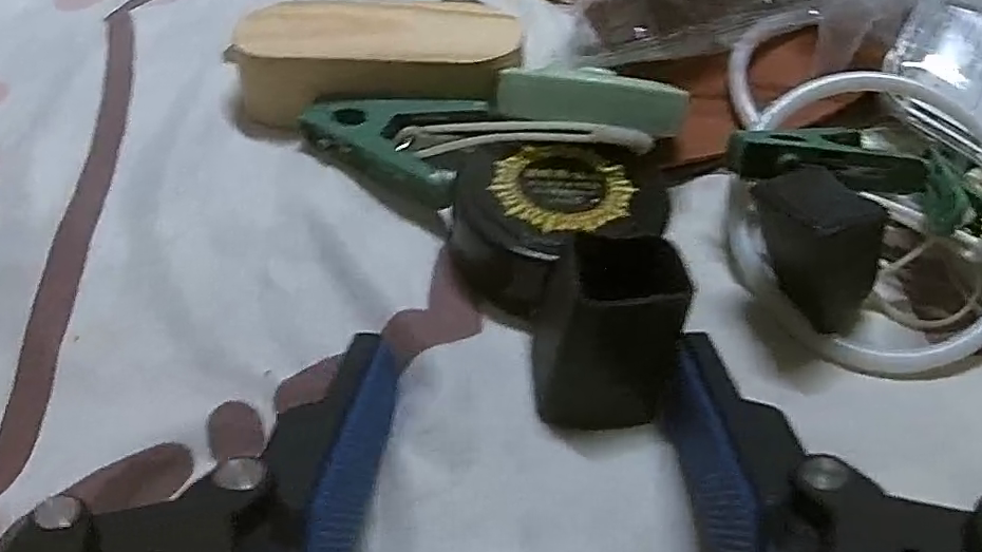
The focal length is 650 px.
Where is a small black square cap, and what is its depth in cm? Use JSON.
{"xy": [608, 343], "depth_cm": 10.5}
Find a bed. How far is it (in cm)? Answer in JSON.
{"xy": [5, 51], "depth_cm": 20.7}
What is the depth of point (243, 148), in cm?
17.1
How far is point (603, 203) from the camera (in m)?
0.139
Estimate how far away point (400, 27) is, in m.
0.181
